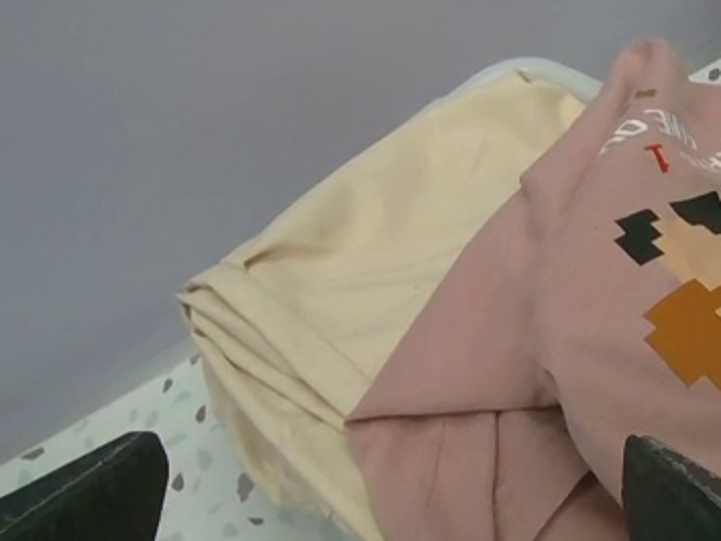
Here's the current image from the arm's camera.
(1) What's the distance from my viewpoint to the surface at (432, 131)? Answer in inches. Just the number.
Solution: 18.2
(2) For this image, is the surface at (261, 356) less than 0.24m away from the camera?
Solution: no
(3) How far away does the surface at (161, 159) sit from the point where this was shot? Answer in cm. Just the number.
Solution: 50.9
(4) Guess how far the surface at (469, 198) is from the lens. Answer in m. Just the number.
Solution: 0.428
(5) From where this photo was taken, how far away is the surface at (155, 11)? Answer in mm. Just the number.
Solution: 448
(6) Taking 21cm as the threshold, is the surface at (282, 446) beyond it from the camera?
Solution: yes
